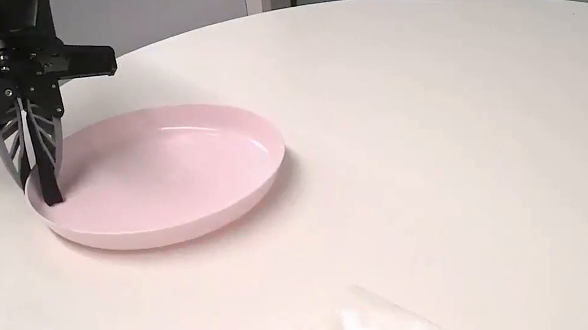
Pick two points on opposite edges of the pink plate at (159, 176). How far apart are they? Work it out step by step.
Real size ≈ 18.9 cm
Edges: (30, 203), (284, 150)
Size in pixels = sqrt((284 - 30)^2 + (203 - 150)^2) = 259 px
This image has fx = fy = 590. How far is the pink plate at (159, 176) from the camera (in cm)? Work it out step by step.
Depth = focal length * real size / size in pixels = 590 * 18.9 / 259 = 43.1 cm
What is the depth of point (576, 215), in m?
0.382
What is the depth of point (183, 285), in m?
0.344
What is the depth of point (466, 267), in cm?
34.6
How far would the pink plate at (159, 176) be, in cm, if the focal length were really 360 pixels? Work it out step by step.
Depth = focal length * real size / size in pixels = 360 * 18.9 / 259 = 26.3 cm
